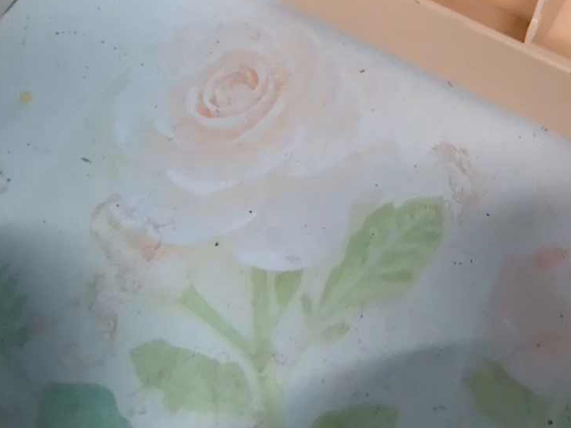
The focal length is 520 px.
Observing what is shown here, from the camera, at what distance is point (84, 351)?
225mm

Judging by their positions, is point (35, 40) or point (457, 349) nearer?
point (457, 349)

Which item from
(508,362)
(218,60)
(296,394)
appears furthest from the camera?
(218,60)

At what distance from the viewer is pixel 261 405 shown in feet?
0.647

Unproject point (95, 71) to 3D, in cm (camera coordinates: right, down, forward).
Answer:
(-7.5, -5.8, 26.1)

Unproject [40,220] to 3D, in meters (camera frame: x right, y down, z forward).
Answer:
(-0.088, 0.001, 0.247)

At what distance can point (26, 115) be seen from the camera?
265mm

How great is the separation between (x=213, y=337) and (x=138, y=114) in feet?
0.312

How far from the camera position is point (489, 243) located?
0.183 metres

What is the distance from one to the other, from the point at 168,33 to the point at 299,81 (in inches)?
2.57

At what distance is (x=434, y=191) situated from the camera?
0.642 ft

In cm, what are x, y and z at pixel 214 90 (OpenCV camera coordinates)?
(-2.6, -4.9, 24.0)

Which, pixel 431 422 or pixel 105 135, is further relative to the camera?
pixel 105 135

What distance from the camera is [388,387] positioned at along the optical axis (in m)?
0.183

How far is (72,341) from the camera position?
22.8 centimetres

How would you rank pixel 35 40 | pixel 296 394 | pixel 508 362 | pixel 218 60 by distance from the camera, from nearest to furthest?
pixel 508 362 < pixel 296 394 < pixel 218 60 < pixel 35 40

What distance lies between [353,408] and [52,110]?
0.565ft

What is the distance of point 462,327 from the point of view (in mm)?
179

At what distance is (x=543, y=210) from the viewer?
7.05 inches

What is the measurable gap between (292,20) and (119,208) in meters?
0.099

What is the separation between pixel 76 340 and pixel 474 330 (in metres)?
0.143

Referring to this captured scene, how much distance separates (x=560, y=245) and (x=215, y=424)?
133 mm
